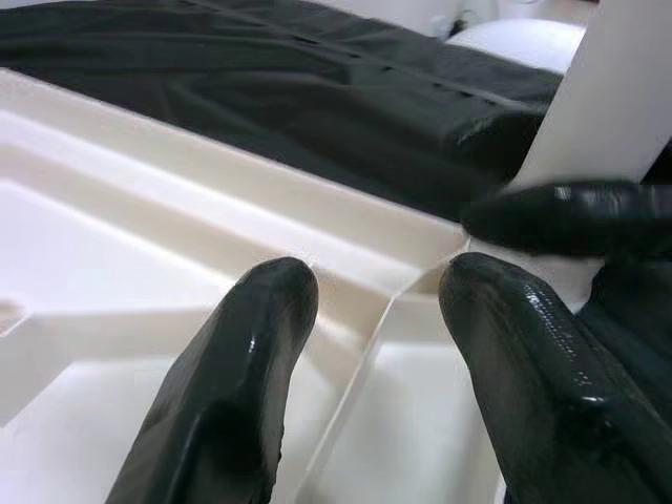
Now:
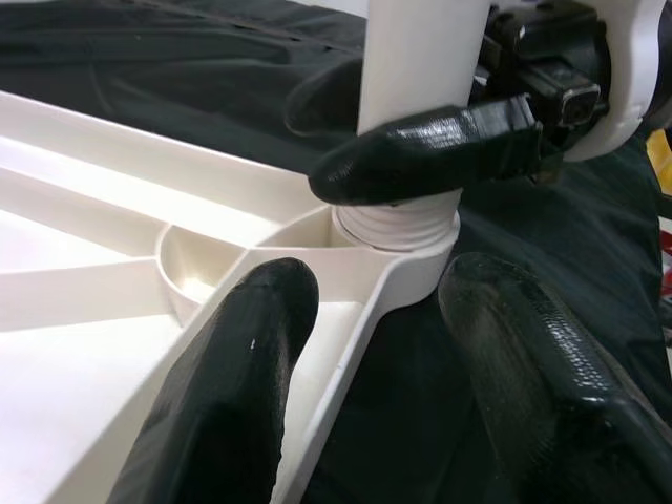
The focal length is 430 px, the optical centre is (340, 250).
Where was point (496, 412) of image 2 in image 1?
on the gripper
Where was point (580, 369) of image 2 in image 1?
on the gripper
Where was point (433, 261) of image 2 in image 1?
hidden
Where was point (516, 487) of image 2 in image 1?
on the gripper
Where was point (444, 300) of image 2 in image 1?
on the gripper
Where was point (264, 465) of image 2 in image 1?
on the gripper
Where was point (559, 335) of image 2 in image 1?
on the gripper
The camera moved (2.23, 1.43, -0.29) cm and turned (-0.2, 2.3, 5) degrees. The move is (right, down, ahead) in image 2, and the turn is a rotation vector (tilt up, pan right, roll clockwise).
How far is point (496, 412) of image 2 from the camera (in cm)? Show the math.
Match in image 1: it moves with the camera, so can't triangulate
Depth ≈ 7.3 cm
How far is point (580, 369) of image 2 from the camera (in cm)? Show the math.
Match in image 1: it moves with the camera, so can't triangulate
Depth ≈ 5.8 cm
